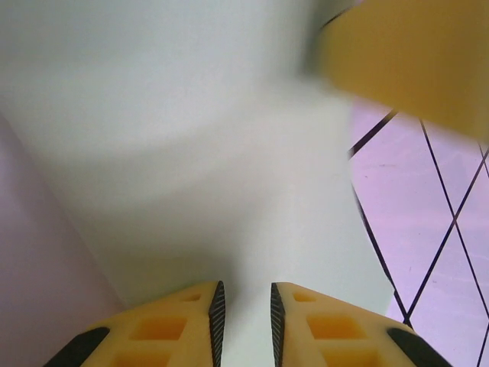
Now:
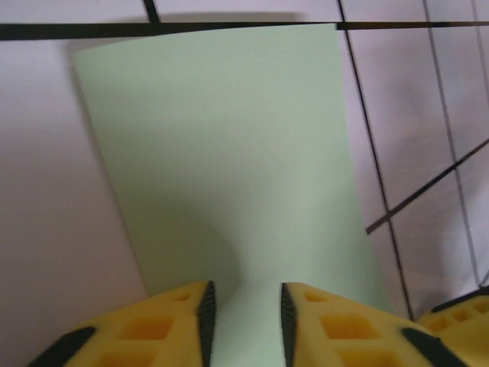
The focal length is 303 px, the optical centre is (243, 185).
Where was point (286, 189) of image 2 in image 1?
[202, 155]
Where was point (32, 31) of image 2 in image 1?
out of view
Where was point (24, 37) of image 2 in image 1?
out of view
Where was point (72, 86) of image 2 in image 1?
out of view
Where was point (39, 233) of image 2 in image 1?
out of view
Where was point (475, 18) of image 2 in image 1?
out of view
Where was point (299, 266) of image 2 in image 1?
[237, 239]
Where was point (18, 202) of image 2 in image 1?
out of view
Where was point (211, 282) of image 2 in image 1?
on the gripper
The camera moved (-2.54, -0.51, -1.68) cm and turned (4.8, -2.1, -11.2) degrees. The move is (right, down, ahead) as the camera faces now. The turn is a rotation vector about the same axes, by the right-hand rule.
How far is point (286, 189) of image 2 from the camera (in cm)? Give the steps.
In image 1: (202, 155)
Lens distortion: small
Without the rotation = (202, 155) rotated by (-4.8, 2.1, 11.2) degrees = (217, 174)
Parallax in x = 217 - 286 = -69 px
Pixels from centre = 217 - 243 = -26 px
Depth = (focal length * move right - pixels from centre * move ahead) / parallax = (303 * (-2.54) - (-26) * (-1.68)) / (-69) = (-769.62 - 43.68) / (-69) = -813.3 / (-69) = 11.8 cm
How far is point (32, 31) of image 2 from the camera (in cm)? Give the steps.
In image 1: out of view, so can't triangulate
Depth ≈ 7.3 cm
